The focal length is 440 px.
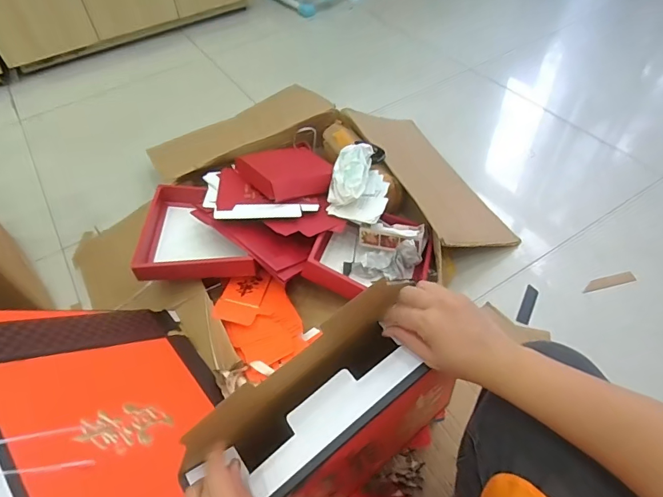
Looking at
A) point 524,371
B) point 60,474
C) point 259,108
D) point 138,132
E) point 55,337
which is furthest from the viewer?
point 138,132

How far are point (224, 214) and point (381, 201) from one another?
0.393 m

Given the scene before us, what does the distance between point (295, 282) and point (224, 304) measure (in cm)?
21.2

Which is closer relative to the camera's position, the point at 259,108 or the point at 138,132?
the point at 259,108

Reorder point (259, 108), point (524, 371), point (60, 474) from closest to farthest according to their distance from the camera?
point (524, 371)
point (60, 474)
point (259, 108)

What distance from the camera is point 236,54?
2.341 m

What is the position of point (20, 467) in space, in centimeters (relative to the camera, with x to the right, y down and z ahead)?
(-42.0, 29.6, 58.1)

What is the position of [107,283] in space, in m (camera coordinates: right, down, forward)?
(-0.599, 0.093, 1.166)

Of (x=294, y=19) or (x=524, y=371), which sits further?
(x=294, y=19)

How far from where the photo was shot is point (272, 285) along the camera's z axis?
1077mm

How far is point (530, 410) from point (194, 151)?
3.775 feet

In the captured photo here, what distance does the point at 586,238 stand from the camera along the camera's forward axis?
5.233 ft

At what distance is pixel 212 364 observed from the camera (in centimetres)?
96.9

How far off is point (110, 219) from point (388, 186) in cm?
86.9

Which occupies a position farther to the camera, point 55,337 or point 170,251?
point 170,251

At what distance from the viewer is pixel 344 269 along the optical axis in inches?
42.88

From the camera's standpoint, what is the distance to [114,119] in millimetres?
1742

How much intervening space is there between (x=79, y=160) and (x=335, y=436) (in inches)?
59.64

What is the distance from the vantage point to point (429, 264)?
110.3cm

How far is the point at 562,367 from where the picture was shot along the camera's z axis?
0.411 meters

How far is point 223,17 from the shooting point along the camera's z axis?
2.180 metres

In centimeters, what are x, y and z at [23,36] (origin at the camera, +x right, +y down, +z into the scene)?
(-128.1, -87.8, 181.8)

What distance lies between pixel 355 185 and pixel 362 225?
10.2 centimetres
